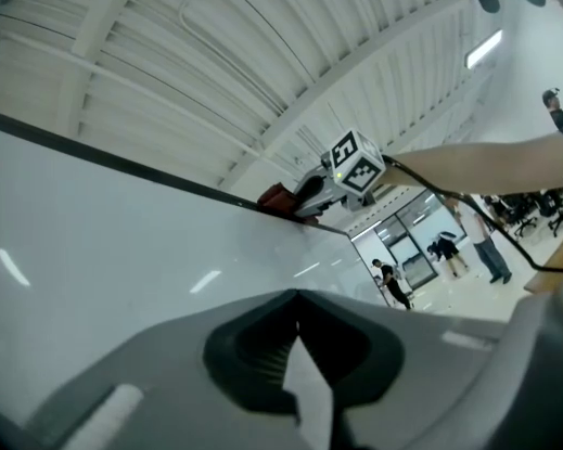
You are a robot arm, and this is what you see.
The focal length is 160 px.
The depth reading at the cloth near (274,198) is 12.6 inches.
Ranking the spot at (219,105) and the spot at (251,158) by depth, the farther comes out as the spot at (251,158).
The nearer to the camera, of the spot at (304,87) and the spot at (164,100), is the spot at (164,100).
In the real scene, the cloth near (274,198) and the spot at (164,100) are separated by 48.0 inches, point to point.
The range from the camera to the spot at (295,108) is 46.2 inches.
